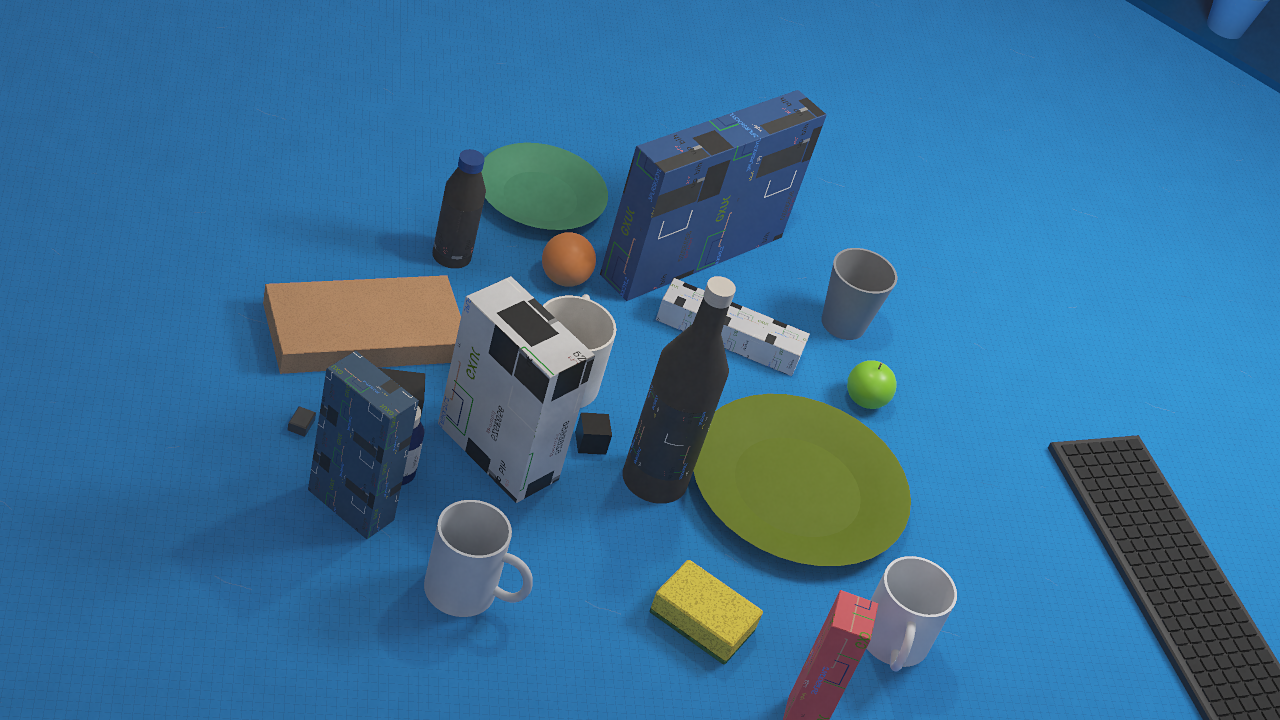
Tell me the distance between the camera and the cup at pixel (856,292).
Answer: About 2.28 meters.
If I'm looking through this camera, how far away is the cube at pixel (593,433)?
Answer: About 2.09 meters.
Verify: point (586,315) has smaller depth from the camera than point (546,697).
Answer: Nope.
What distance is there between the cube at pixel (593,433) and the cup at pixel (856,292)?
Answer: About 0.41 meters.
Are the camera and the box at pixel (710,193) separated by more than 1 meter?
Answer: Yep.
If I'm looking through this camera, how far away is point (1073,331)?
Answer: About 2.47 meters.
